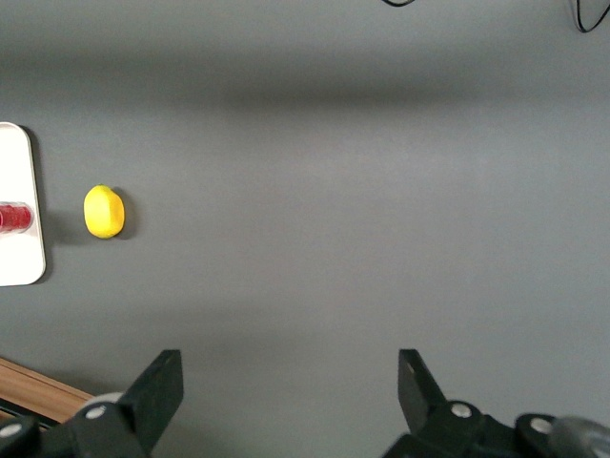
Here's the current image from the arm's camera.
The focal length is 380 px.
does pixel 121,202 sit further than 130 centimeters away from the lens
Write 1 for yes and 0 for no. 0
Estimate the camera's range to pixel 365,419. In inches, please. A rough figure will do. Depth: 25 inches.
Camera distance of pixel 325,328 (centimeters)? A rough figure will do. Depth: 61 centimeters.
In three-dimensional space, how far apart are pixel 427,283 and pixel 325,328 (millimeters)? I'd say 180 millimeters.
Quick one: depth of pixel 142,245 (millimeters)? Approximately 592 millimeters.
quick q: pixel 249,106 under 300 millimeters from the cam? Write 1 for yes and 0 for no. 0
